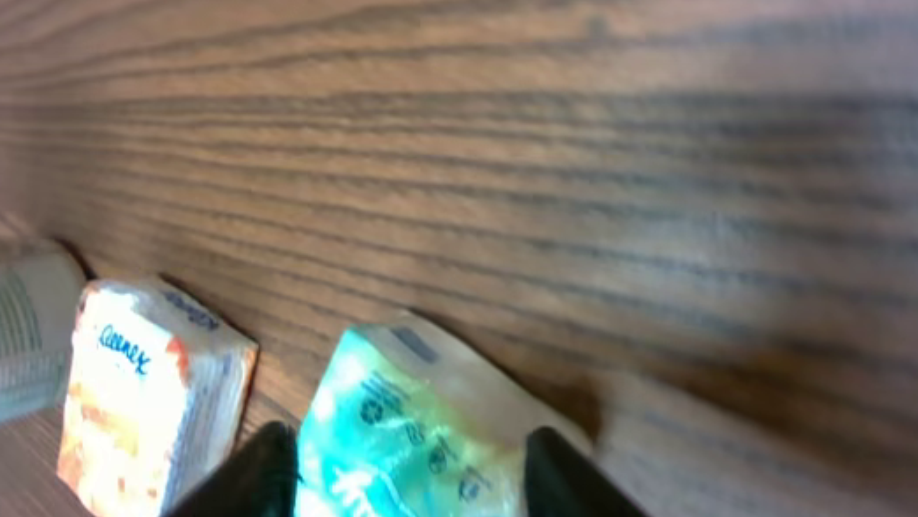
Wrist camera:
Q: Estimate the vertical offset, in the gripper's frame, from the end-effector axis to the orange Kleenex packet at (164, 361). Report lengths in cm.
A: Shift 2.1 centimetres down.
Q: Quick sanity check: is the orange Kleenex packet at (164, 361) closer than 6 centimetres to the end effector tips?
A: Nope
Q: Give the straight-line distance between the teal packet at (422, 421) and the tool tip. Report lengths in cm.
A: It's 1.4 centimetres.
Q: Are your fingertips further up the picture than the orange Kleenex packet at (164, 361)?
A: Nope.
